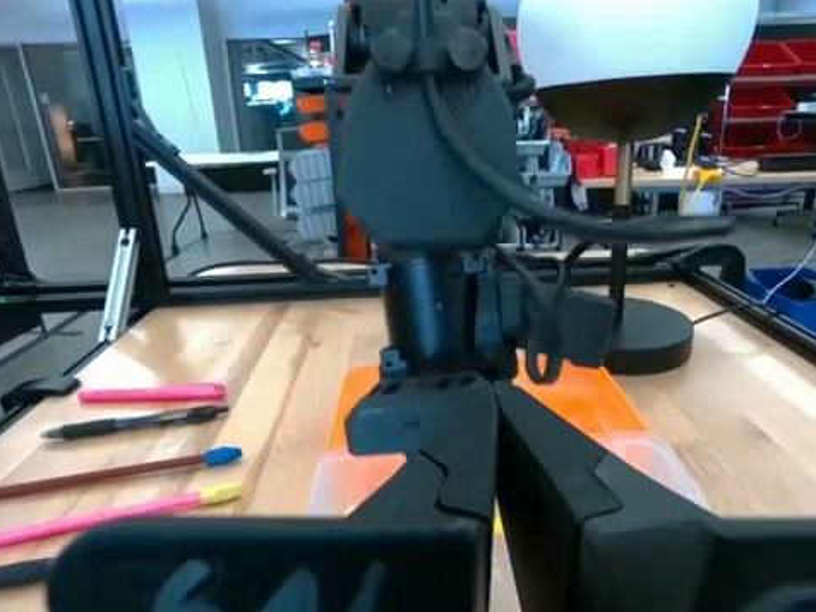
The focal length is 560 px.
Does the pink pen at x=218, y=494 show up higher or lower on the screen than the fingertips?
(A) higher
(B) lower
B
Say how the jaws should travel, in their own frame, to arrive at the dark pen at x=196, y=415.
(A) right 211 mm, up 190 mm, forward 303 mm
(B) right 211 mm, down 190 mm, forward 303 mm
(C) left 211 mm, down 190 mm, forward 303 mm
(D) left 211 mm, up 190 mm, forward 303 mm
C
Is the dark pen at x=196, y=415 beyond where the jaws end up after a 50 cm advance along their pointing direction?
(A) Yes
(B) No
B
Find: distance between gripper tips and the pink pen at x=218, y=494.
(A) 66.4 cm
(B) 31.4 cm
B
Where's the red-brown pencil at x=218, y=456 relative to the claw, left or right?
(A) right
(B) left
B
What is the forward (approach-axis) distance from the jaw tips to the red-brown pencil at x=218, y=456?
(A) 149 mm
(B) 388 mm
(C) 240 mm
C
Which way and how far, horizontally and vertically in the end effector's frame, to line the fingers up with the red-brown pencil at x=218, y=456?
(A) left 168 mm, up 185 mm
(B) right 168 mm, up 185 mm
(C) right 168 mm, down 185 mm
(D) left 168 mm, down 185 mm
D
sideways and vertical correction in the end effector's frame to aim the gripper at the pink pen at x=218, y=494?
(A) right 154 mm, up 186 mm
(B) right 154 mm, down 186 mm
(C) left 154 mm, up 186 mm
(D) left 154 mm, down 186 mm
D
